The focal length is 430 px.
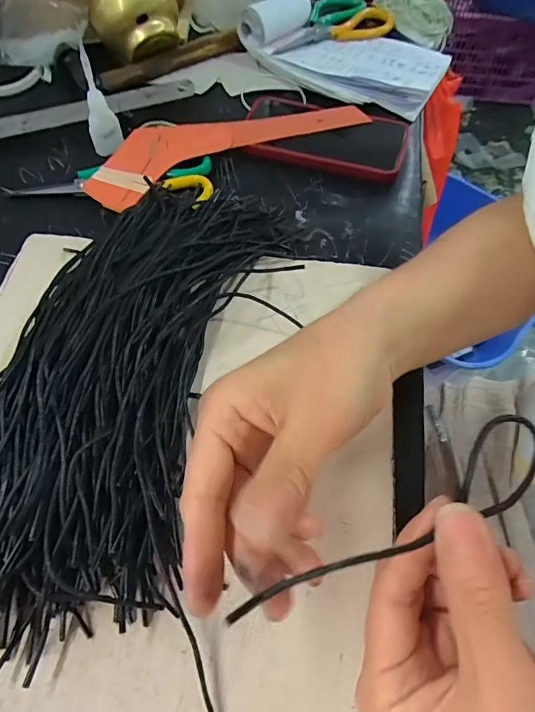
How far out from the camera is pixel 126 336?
27.3 cm

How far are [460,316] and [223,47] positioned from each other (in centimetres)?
47.2

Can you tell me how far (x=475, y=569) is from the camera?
139mm

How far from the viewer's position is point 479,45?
1.70m

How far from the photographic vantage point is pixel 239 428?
173 millimetres

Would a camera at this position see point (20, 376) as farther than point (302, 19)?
No

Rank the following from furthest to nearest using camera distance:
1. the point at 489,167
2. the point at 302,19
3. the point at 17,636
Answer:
the point at 489,167 > the point at 302,19 > the point at 17,636

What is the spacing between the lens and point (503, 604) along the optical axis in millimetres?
133

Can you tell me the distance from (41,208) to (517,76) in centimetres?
224.7

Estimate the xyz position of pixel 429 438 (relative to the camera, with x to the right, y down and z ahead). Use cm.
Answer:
(14.2, 7.2, 37.6)

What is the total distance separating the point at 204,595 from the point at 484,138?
213.1 centimetres

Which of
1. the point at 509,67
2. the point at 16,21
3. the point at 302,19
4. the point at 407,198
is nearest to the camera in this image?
the point at 407,198

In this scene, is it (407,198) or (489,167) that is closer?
(407,198)

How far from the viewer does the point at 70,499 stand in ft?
0.74

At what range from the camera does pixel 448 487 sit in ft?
1.18

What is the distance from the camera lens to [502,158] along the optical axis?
1.69 meters

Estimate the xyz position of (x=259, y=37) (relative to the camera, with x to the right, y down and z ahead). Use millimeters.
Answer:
(-9, -359, 483)

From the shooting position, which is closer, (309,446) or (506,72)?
(309,446)

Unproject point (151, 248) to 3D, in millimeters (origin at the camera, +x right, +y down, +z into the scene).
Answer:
(-81, -76, 300)

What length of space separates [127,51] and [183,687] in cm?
59.2

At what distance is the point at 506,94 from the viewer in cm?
191.5

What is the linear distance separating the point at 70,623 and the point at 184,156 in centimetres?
39.7

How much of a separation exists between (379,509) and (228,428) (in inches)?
5.11
